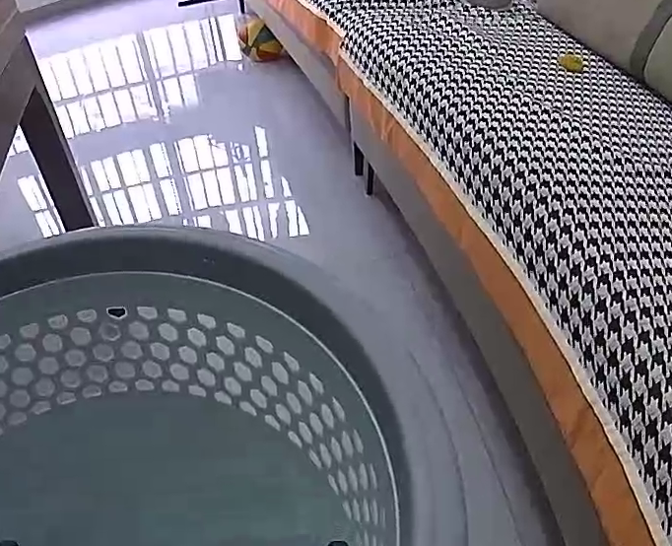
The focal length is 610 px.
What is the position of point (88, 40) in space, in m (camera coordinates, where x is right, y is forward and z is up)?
(-1.112, 2.667, 1.200)

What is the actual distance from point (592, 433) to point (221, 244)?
471mm

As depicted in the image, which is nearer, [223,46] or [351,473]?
[351,473]

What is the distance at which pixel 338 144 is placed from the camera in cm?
169.6

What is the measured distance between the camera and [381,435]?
0.17 meters

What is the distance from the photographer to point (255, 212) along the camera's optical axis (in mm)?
1465

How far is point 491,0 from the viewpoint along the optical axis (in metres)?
1.28

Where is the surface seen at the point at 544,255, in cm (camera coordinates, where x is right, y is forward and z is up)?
(23.2, 64.8, 2.8)

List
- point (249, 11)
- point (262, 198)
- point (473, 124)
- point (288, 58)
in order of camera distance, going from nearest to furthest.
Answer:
1. point (473, 124)
2. point (262, 198)
3. point (288, 58)
4. point (249, 11)

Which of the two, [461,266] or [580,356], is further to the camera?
[461,266]

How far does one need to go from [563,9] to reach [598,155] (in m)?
0.60

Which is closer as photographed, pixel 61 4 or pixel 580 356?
pixel 580 356

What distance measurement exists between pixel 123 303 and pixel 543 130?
28.48 inches

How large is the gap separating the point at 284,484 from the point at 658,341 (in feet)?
1.45

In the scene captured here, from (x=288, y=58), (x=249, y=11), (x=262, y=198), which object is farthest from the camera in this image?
(x=249, y=11)

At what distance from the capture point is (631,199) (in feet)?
2.32

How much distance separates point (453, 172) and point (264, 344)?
2.083ft

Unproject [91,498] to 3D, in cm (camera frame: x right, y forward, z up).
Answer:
(-11.9, 26.5, -10.9)

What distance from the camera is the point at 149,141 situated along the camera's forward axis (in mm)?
1781

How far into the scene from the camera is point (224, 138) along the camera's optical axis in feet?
5.77

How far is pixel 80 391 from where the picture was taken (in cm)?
26.6

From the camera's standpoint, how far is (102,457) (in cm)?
27.0
